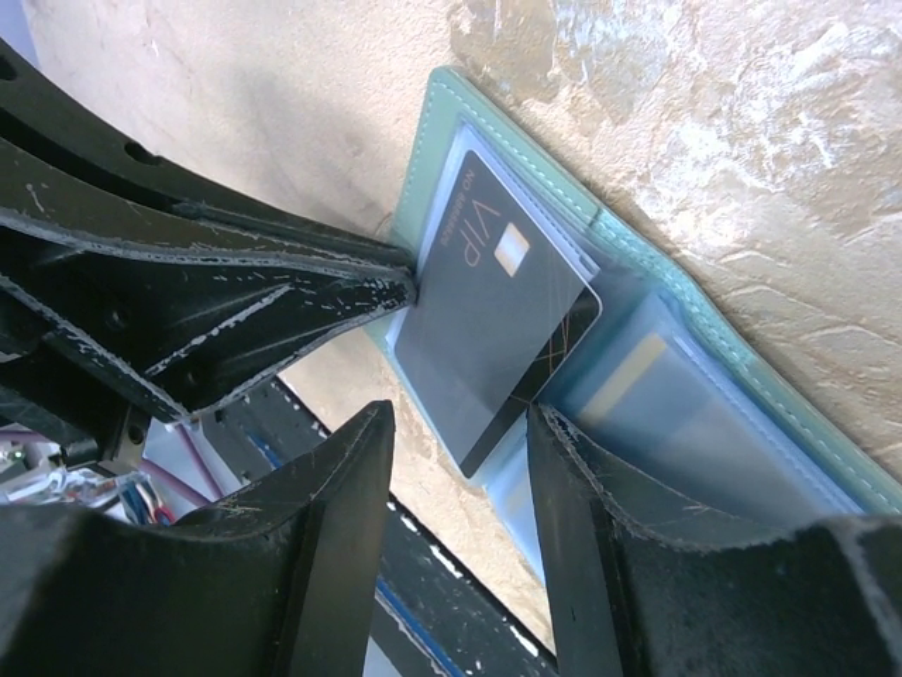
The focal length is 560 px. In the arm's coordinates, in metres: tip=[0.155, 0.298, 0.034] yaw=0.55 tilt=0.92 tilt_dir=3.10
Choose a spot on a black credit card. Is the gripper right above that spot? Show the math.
Black credit card: at (502, 309)
Going straight down, the gripper lands at: (487, 399)
Offset right in the picture ≈ 0.005 m
Offset up in the picture ≈ 0.027 m
Picture right, in the arm's axes = (cos(yaw), sin(yaw)) = (cos(0.55), sin(0.55)) = (0.853, 0.523)
Picture up, in the arm's axes = (-sin(yaw), cos(yaw)) = (-0.523, 0.853)
Move = offset right × picture right + offset up × picture up = 0.005 × (0.853, 0.523) + 0.027 × (-0.523, 0.853) = (-0.010, 0.026) m
New position = tip + move = (0.155, 0.298) + (-0.010, 0.026) = (0.145, 0.324) m
Distance to move = √((-0.010)² + 0.026²) = 0.028 m
Lined up (within 0.02 m)? 0.028 ≥ 0.02, so no
